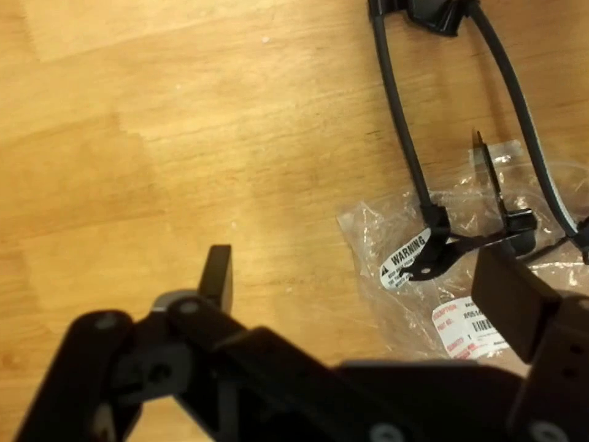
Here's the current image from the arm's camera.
Question: What's the 3D distance the surface at (281, 247) to the surface at (189, 109)? Measure in millimetres. Leave out the unit.
Answer: 147

Question: What's the z-distance of the surface at (281, 247) from the camera? Measure in millimetres. Leave out the unit.
Answer: 406

Question: Does the surface at (494, 50) sit beyond the 200 mm mark from the camera?
Answer: yes

Question: Please report the distance between the lens and the surface at (362, 412). Measure in millimetres. Leave out the unit.
Answer: 72

Question: What depth would a depth sensor at the camera report for the surface at (291, 287)? Measure in millimetres. Leave out the unit.
Answer: 411

